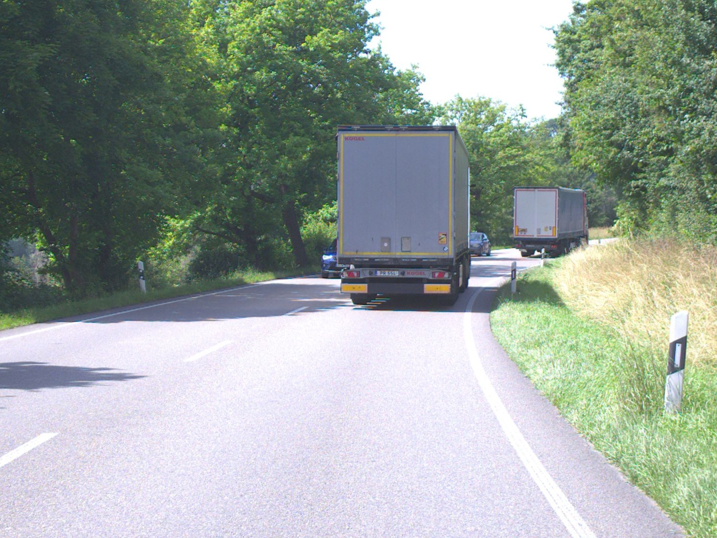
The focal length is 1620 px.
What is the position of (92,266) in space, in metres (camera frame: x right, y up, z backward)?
(-7.62, 0.07, -46.47)

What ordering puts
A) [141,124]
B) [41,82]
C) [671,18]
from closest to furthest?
[41,82]
[671,18]
[141,124]

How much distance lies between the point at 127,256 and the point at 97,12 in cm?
1338

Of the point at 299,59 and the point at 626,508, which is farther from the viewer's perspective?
the point at 299,59

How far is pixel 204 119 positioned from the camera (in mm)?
45939

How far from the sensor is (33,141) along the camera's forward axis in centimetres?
3567

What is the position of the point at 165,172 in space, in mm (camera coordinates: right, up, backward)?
(-5016, 2488, -42226)

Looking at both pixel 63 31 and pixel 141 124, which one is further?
pixel 141 124

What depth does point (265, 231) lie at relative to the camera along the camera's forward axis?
66.3 meters

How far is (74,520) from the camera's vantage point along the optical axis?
898 cm

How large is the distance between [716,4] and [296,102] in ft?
112

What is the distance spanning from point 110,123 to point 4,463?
28857 millimetres

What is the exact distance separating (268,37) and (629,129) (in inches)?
685

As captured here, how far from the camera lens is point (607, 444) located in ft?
39.7

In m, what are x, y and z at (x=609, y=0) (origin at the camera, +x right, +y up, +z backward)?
(8.87, 9.45, -57.66)

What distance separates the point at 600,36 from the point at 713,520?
161 ft

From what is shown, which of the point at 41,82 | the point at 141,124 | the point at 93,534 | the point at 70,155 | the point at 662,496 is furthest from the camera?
the point at 141,124

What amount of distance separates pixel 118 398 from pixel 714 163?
988 inches

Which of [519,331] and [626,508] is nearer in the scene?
[626,508]

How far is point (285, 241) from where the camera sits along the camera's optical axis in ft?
221

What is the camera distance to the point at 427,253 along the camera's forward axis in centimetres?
3418

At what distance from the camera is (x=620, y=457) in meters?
11.6

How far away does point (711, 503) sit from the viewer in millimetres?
8670
